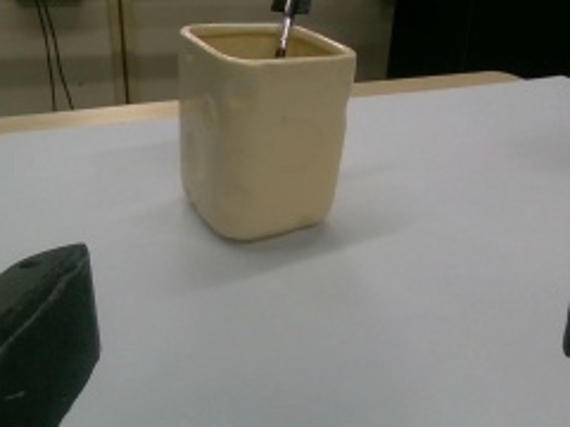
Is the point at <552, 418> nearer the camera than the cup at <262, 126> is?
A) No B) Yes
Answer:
B)
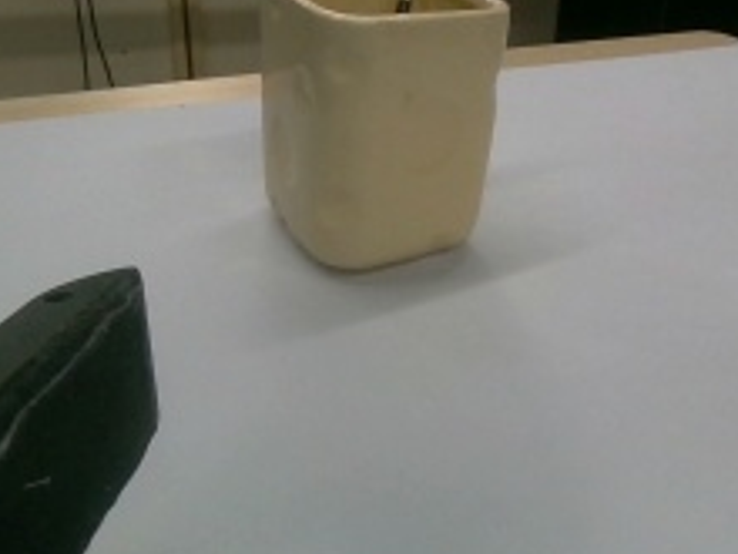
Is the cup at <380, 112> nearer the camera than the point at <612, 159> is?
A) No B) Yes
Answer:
B)
